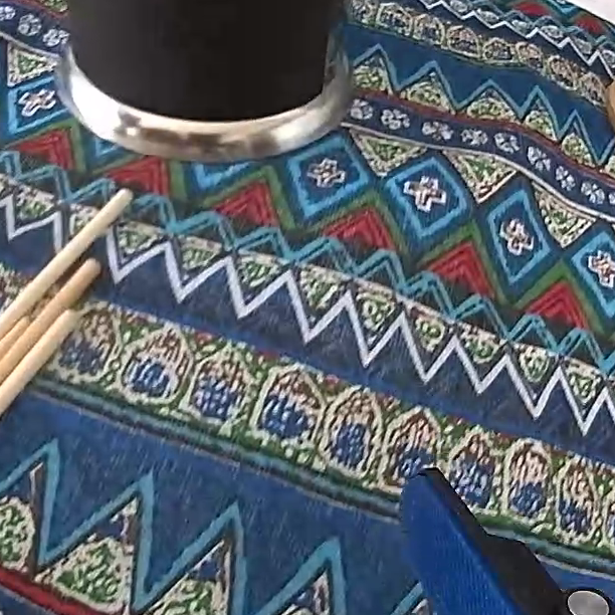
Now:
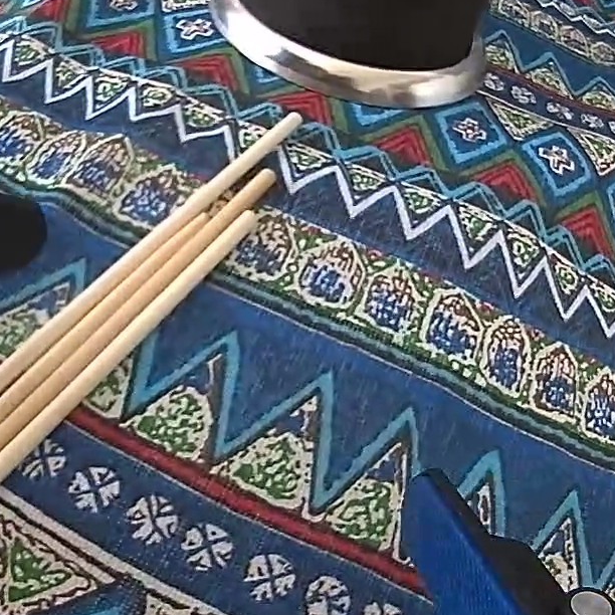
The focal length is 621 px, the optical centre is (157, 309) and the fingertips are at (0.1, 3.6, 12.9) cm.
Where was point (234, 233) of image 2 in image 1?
[56, 333]
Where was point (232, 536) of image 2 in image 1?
out of view
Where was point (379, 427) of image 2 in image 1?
[202, 525]
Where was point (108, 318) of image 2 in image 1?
out of view
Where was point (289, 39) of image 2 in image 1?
[124, 103]
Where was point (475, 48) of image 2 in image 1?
[340, 74]
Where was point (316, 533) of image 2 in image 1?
out of view
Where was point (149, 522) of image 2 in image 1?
out of view
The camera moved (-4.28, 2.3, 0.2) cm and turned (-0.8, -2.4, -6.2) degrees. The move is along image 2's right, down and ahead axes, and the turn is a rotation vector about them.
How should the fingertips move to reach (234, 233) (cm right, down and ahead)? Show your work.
Same point in image 1: (56, 333)
Lens distortion: small
With the camera's turn undone = (56, 333) rotated by (0.8, 2.4, 6.2) degrees = (81, 315)
Shift in x = 81 − 234 = -153 px
Pixels from centre = 81 − 157 = -76 px
Depth = (focal length × move right − pixels from centre × move ahead) / shift = (621 × (-4.28) − (-76) × 0.2) / (-153) = (-2657.88 − (-15.2)) / (-153) = -2642.68 / (-153) = 17.3 cm
Right of the camera = (x − centre x) × depth / focal length = (234 − 157) × 17.3 / 621 = 2.1 cm
Down from the camera = (y − centre y) × depth / focal length = (233 − 309) × 17.3 / 621 = -2.1 cm
From the fingertips = (right, down, depth) − fingertips = (2.1, -2.1, 17.3) − (0.1, 3.6, 12.9) = (2.0, -5.7, 4.4) cm
Between the fingers? no
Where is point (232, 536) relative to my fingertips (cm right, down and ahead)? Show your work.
Same point in image 1: out of view, so can't triangulate
Depth by eye ≈ 12.9 cm
Right of the camera ≈ 1.6 cm
Down from the camera ≈ 5.0 cm
From the fingertips = (right, down, depth) − fingertips = (1.6, 5.0, 12.9) − (0.1, 3.6, 12.9) = (1.5, 1.4, 0.0) cm
Between the fingers? maybe
